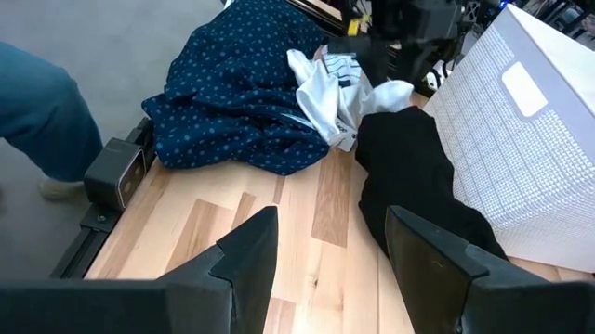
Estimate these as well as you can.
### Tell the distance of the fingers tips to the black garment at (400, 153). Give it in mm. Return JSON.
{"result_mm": 290}

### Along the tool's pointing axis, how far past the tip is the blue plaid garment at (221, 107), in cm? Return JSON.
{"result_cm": 22}

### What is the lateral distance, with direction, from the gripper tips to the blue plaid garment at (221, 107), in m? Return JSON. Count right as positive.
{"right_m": -0.10}

